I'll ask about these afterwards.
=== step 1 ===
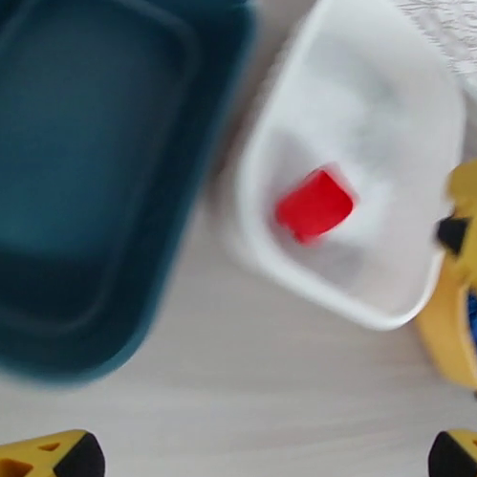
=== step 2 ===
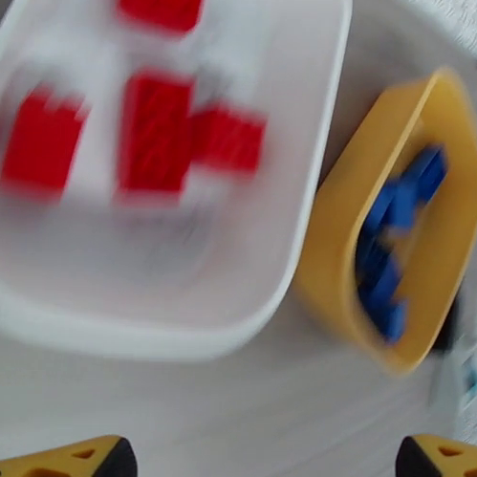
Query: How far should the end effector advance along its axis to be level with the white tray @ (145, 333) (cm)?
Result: 6.8
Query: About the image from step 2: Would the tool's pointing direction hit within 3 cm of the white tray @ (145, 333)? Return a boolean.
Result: False
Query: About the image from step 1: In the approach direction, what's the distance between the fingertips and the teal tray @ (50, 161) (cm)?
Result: 15.1
